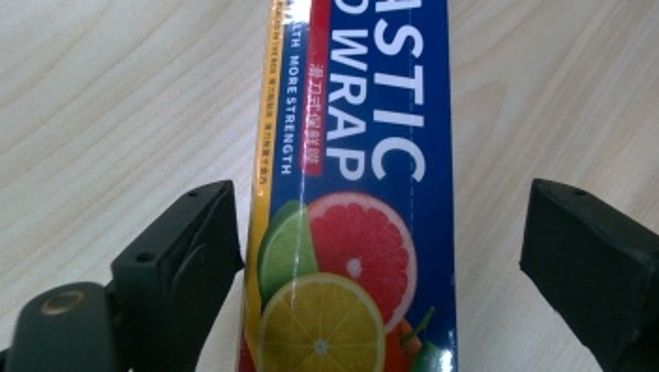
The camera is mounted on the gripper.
### I'd like the distance from the camera to the box at <357, 235>. Use cm.
9.1

### Determine whether the point at <577, 175> or the point at <104, 250> is closer to the camera.
point at <104, 250>

### What depth does the camera see the point at <30, 185> at, in cm?
14.2

### I need the actual distance from the point at <412, 104> to the box at <357, 235>, not the on-screen one. Use cm.
3.6

